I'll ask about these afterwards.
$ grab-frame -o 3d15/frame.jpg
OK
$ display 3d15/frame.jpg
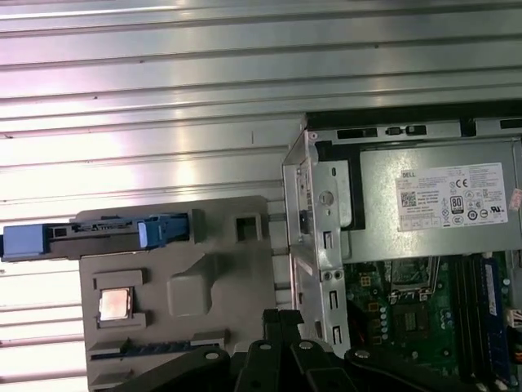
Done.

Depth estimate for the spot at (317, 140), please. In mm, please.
213

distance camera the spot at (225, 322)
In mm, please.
366

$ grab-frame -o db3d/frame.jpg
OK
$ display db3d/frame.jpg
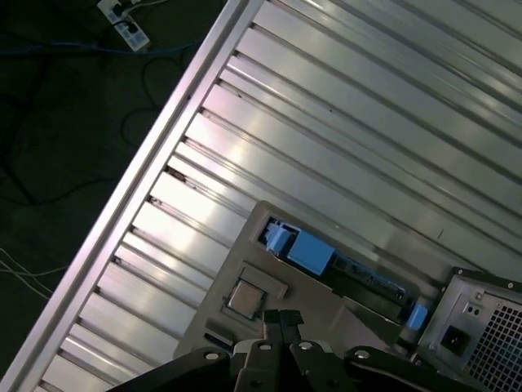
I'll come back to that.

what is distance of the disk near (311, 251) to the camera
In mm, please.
218

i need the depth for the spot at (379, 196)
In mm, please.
384

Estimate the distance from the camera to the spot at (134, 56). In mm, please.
1215

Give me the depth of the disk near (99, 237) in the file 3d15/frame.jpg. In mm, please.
220

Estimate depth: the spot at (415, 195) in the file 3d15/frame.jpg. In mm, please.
223

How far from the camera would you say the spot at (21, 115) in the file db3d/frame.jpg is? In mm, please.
1182

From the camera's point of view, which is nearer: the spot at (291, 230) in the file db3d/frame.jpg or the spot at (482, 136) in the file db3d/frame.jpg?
spot at (291, 230) in the file db3d/frame.jpg

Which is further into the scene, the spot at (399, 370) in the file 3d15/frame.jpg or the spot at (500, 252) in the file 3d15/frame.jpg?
spot at (500, 252) in the file 3d15/frame.jpg

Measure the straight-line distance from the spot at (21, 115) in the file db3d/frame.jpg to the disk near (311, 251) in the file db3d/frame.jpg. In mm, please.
1372

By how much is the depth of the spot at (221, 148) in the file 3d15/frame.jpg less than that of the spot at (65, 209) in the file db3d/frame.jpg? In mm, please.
806

